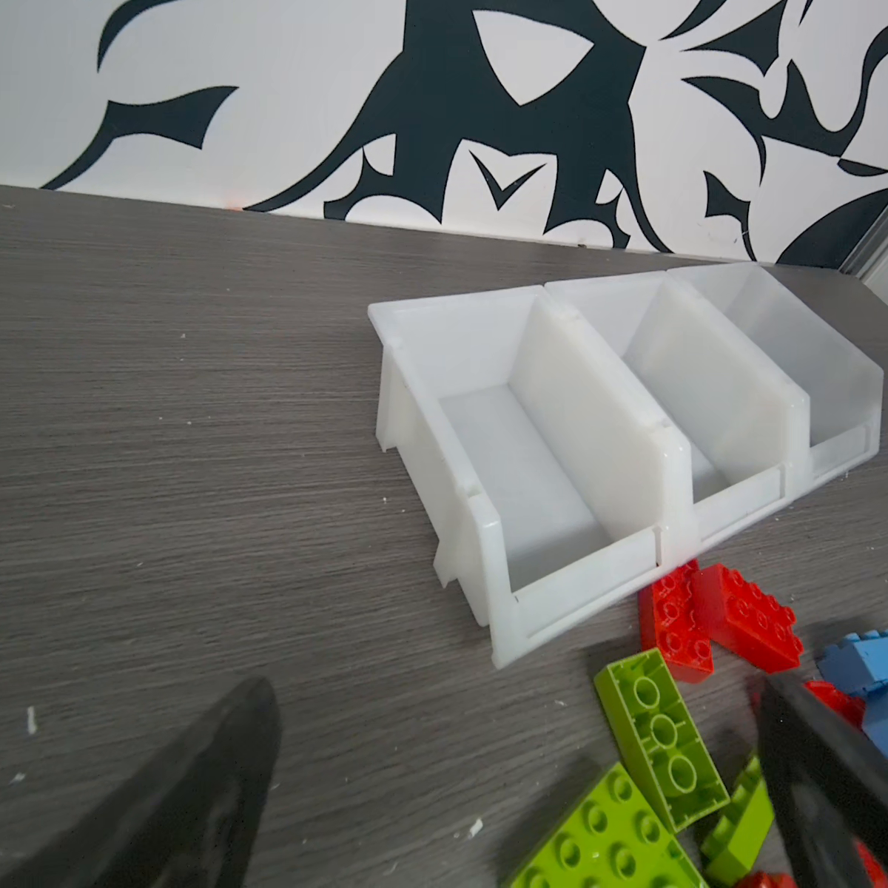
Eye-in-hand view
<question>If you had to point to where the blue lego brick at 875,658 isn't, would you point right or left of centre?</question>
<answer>Left</answer>
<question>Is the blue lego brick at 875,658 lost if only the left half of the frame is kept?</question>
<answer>Yes</answer>
